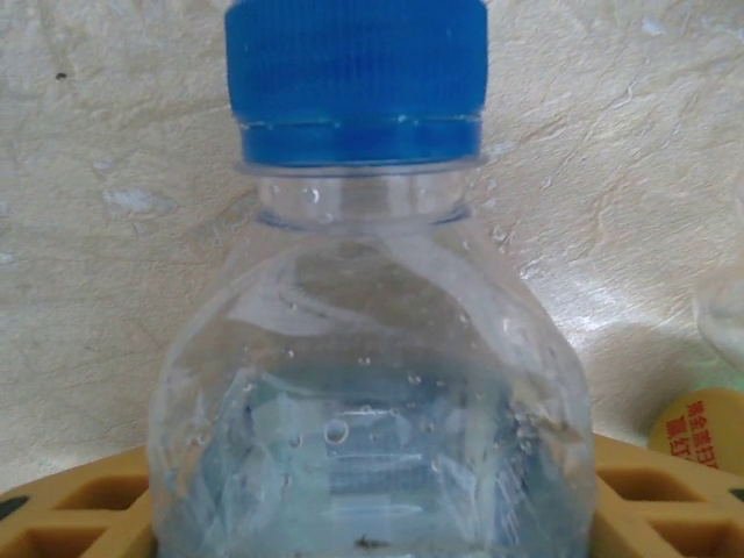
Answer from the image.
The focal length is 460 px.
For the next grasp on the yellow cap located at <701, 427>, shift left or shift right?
right
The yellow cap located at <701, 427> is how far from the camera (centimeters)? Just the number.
9.8
